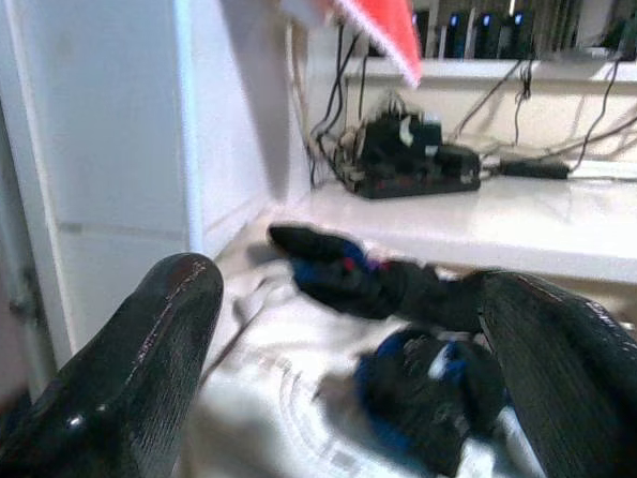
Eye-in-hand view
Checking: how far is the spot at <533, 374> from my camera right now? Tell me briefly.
Depth: 8.0 cm.

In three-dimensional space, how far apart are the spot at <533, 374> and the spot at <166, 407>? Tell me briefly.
Around 6.5 cm, point to point.

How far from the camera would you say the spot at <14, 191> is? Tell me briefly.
It's roughly 36.6 cm from the lens.

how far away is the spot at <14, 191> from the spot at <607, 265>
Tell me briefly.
Around 65.8 cm, point to point.

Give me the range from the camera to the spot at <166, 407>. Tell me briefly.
I'd estimate 6.9 cm.

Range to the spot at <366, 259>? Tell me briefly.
30.6 cm.

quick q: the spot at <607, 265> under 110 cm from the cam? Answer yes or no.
Yes.

